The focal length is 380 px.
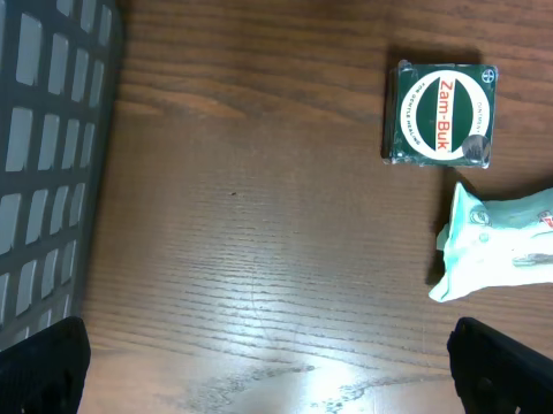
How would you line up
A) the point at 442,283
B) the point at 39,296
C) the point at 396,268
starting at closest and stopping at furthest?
1. the point at 39,296
2. the point at 442,283
3. the point at 396,268

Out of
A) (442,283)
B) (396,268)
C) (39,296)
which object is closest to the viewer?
(39,296)

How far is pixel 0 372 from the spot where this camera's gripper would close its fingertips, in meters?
0.055

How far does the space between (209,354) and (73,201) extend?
0.491ft

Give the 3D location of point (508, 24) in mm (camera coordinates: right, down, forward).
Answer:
(155, -122, 253)

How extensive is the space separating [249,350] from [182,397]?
0.067 meters

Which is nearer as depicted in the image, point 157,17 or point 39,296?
point 39,296

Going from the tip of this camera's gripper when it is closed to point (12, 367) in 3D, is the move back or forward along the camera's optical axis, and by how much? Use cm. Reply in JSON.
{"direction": "back", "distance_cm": 2.5}

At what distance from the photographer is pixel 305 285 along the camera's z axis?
0.905 feet

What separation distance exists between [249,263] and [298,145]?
9.3cm

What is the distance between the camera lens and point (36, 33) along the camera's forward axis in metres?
0.154

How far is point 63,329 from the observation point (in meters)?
0.087

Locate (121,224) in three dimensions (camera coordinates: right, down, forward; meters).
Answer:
(-0.116, 0.013, 0.276)

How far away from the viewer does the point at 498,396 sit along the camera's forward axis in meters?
0.073

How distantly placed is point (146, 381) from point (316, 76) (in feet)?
0.862

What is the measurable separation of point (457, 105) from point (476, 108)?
1.1cm

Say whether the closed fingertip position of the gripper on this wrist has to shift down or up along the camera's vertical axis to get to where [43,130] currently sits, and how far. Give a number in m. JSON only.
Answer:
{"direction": "up", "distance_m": 0.070}

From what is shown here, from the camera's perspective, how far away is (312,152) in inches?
10.46

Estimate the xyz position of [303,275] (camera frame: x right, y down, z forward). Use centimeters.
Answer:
(2.0, 5.0, 27.5)

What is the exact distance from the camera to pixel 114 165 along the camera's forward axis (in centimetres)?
27.1

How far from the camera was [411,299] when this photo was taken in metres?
0.275

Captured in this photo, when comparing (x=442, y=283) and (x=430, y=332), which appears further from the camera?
(x=430, y=332)

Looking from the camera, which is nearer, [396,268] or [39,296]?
[39,296]

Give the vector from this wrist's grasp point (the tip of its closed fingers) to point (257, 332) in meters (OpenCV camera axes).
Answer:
(-0.011, 0.061, 0.186)

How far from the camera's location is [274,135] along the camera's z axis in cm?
26.5

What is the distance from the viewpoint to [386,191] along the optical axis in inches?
10.51

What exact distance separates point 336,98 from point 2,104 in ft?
0.637
